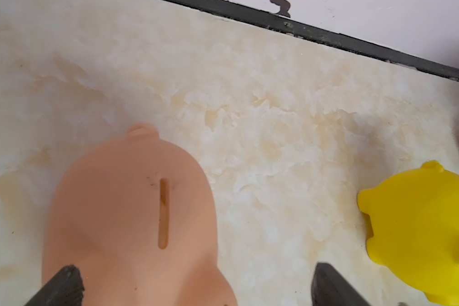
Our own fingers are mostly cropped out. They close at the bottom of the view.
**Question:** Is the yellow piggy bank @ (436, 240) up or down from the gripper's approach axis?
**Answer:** In the end effector's frame, the vertical direction toward the yellow piggy bank @ (436, 240) is down.

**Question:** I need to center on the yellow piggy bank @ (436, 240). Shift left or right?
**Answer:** Looks like right.

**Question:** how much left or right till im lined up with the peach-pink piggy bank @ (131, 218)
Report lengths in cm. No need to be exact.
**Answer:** It comes to 3 centimeters left.

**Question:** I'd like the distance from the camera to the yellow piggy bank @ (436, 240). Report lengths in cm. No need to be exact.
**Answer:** The yellow piggy bank @ (436, 240) sits about 27 centimeters away.

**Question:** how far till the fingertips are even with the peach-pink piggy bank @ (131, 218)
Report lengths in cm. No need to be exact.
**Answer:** About 4 centimeters, forward only.

